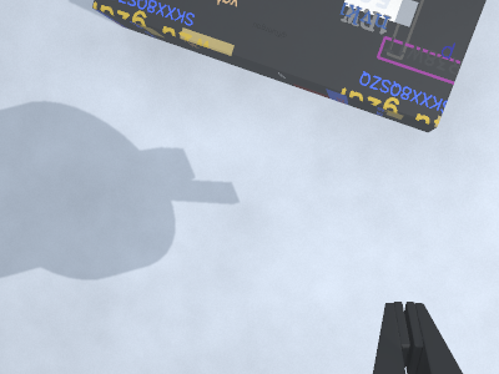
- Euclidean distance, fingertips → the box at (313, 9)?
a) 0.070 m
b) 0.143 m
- b) 0.143 m
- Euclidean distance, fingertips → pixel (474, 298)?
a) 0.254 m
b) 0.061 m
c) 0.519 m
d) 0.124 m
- d) 0.124 m
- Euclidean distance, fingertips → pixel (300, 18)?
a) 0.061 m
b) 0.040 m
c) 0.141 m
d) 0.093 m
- c) 0.141 m
